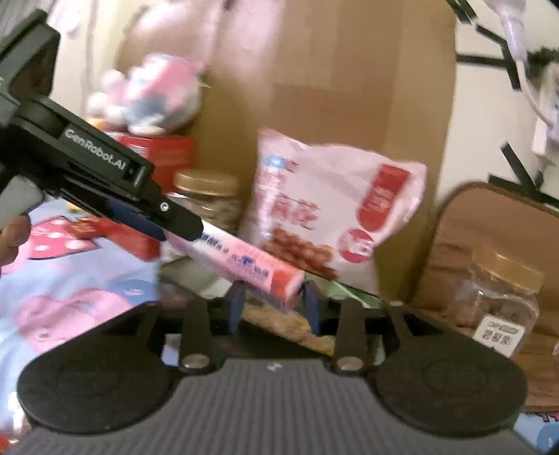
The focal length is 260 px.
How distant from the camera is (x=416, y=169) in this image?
30.0cm

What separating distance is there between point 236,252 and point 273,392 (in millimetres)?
107

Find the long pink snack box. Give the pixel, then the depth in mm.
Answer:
(245, 263), 146 mm

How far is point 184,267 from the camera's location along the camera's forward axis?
0.238 metres

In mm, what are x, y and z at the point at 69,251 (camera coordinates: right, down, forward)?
(-329, 44, 328)

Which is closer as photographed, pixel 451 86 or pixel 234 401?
pixel 234 401

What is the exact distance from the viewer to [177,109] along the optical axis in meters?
0.356

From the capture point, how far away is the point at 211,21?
38.1cm

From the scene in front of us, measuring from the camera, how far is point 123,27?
49.5 cm

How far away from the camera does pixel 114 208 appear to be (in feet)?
0.567

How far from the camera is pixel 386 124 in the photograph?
12.17 inches

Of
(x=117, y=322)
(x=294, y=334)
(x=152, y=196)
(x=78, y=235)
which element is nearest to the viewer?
(x=117, y=322)

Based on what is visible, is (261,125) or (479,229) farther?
(261,125)

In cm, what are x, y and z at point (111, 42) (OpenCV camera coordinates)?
(-47.8, -54.1, 52.2)

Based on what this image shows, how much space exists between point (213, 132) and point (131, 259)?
253 millimetres

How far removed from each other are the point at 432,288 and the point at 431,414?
1.094 feet

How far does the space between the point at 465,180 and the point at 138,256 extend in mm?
498

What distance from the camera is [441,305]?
0.971ft
